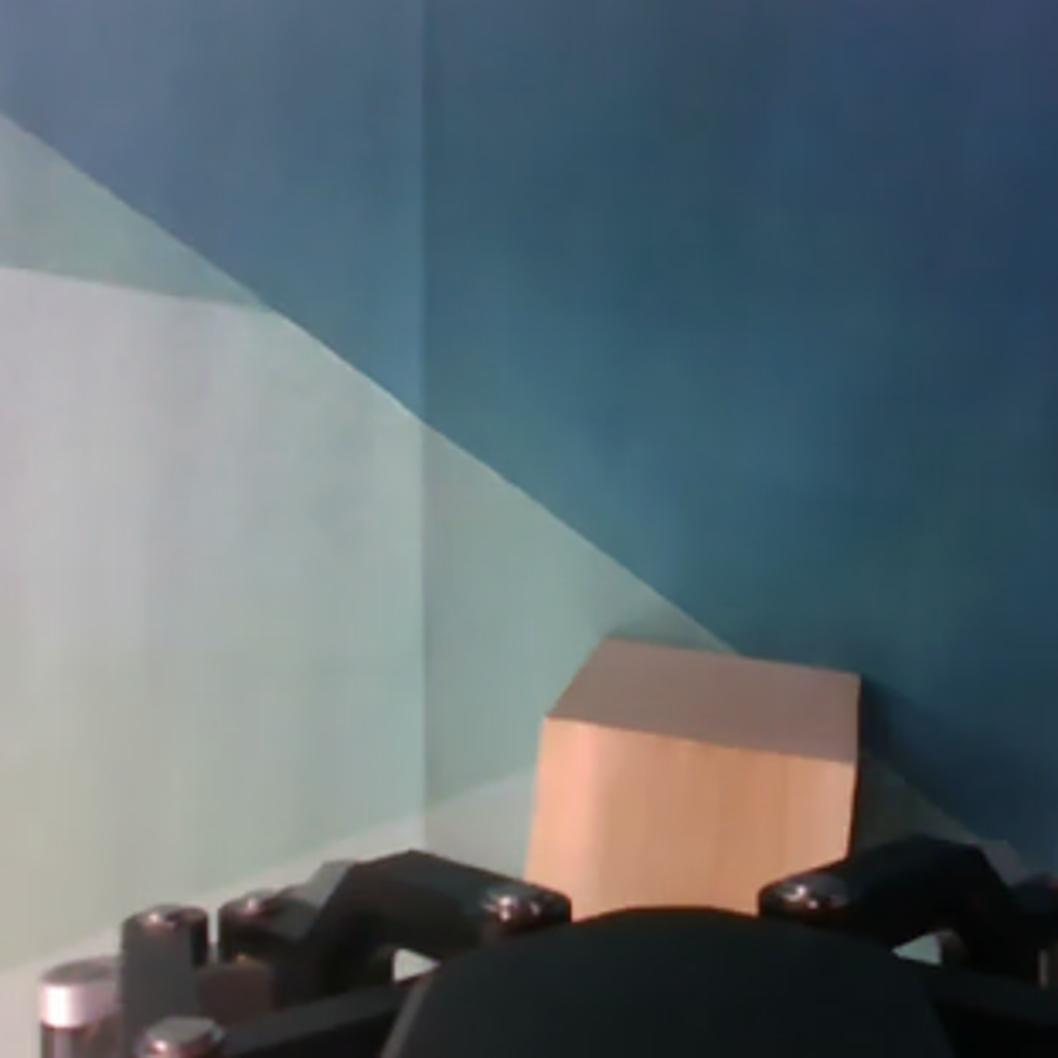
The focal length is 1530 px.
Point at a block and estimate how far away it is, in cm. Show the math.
Pixel: (699, 753)
Endpoints: (540, 771), (851, 809)
Span in pixels = √((851 − 540)² + (809 − 771)²) = 313 px
Physical span ≈ 5.6 cm
Distance = focal length × physical span / span in pixels = 1530 × 5.6 / 313 = 27.4 cm
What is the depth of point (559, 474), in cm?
32.5
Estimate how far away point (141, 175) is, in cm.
32.6
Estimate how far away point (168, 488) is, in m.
0.334
